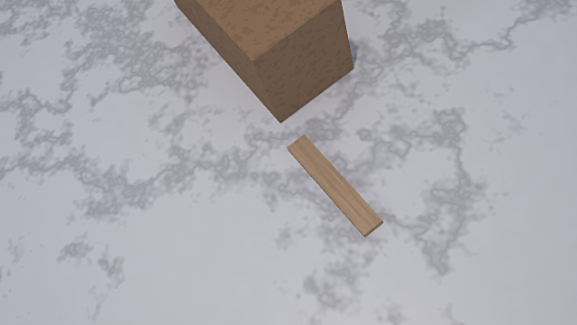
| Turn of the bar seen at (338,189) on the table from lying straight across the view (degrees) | 54 degrees |
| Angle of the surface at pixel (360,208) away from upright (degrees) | 90 degrees |
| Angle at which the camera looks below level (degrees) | 61 degrees |
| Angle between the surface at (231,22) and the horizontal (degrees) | 0 degrees |
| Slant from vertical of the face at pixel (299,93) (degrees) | 0 degrees |
